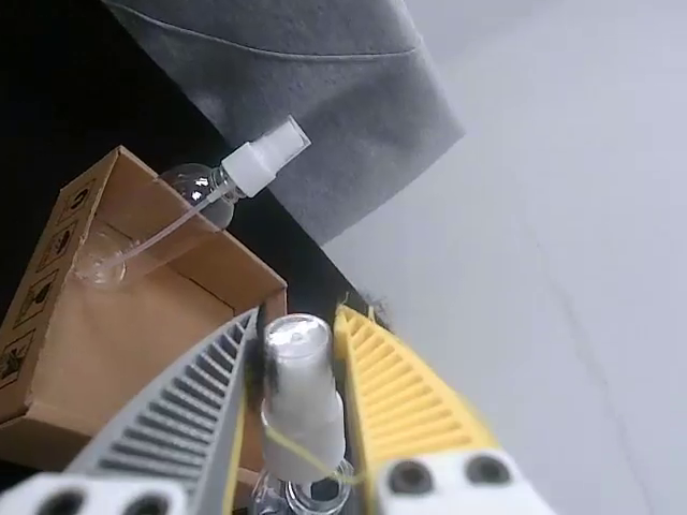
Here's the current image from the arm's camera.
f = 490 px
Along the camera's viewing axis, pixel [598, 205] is 29.7 inches out.
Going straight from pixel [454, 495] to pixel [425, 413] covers 0.8 inches.
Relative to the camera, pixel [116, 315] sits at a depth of 11.8 inches.
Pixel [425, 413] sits 3.7 inches from the camera.
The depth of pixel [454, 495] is 2.9 inches.
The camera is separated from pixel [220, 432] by 3.6 inches.
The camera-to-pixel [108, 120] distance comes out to 14.7 inches.
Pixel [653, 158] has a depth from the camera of 29.0 inches.
